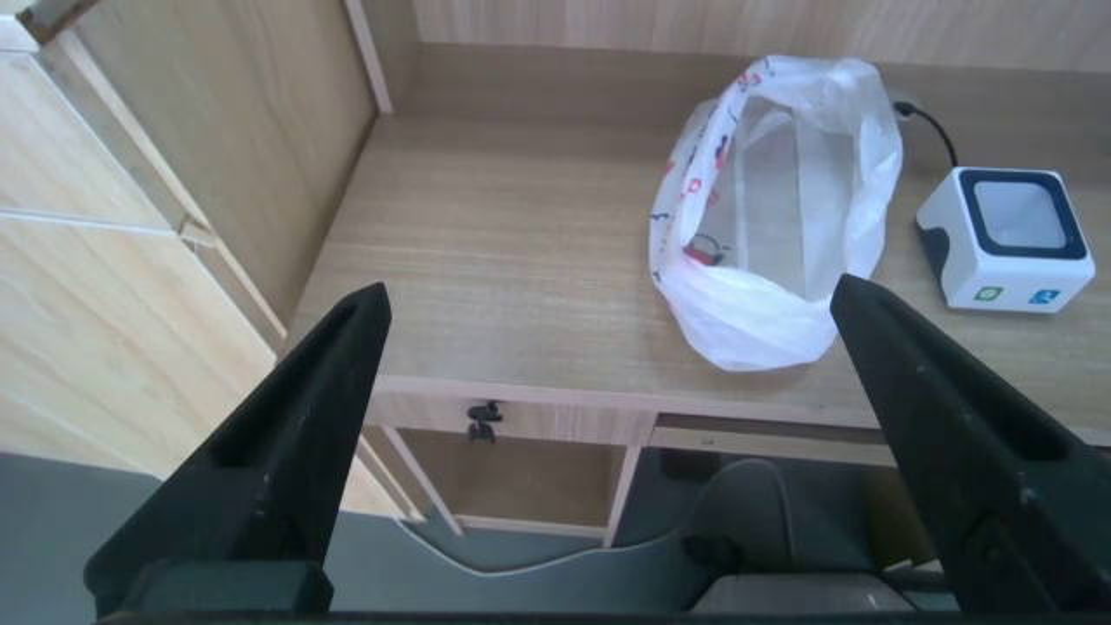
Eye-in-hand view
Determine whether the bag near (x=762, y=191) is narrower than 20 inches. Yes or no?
yes
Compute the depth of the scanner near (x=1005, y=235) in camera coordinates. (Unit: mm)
476 millimetres
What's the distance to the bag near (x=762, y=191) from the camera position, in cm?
57.9 centimetres
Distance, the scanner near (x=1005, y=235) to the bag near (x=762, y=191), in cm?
20.3 centimetres
